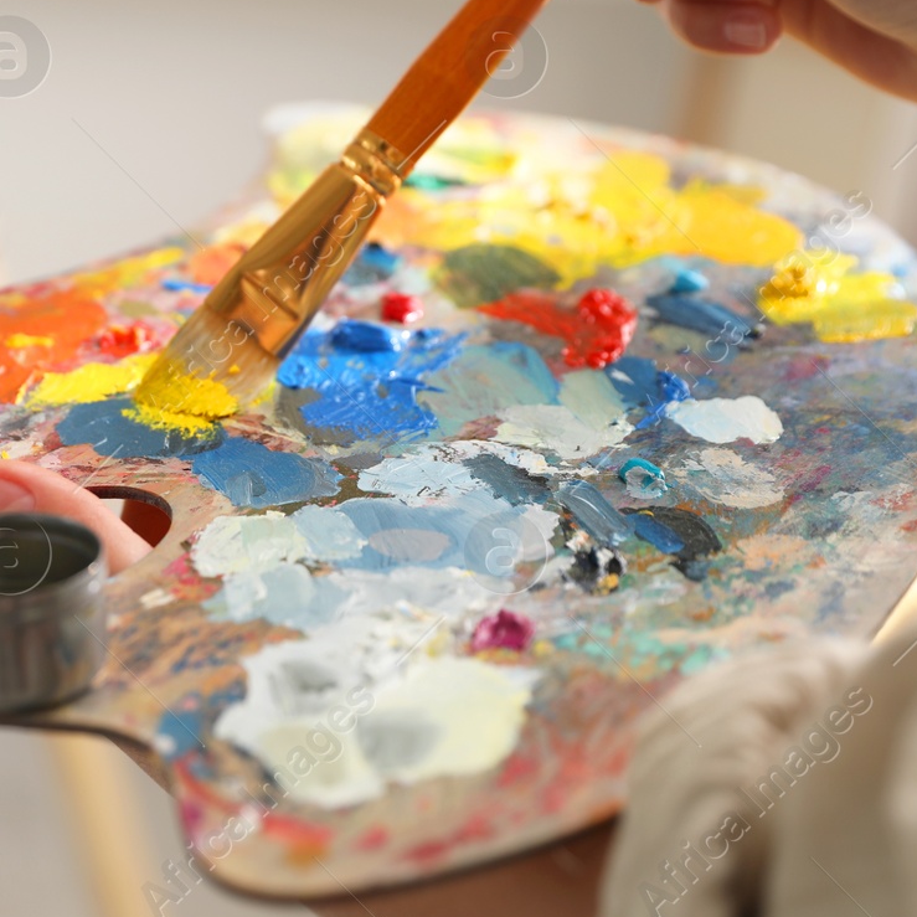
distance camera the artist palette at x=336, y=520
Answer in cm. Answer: Maybe 49.6 centimetres.
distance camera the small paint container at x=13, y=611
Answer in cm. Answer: Maybe 44.1 centimetres.
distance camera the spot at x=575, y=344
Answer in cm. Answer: Maybe 56.6 centimetres.
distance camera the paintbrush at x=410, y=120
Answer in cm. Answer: Maybe 56.4 centimetres.
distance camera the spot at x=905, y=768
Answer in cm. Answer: Maybe 37.9 centimetres.
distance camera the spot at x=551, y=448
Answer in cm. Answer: Maybe 52.4 centimetres.
